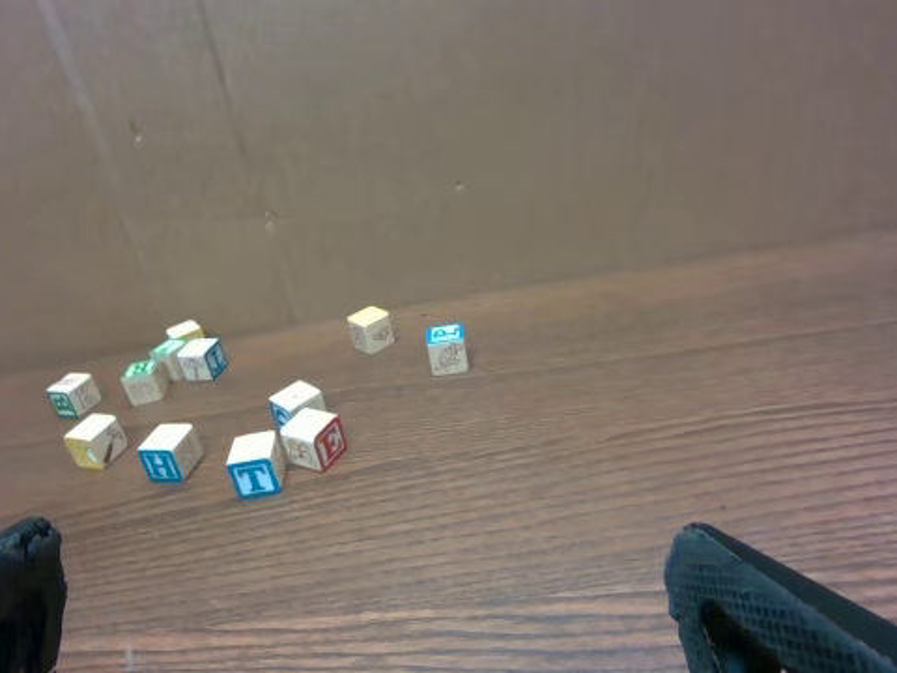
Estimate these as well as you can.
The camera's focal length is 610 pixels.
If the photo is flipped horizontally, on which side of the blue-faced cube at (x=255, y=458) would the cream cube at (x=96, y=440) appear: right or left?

right

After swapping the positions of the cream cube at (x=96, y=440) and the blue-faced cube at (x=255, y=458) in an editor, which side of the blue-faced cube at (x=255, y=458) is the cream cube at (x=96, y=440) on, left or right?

right

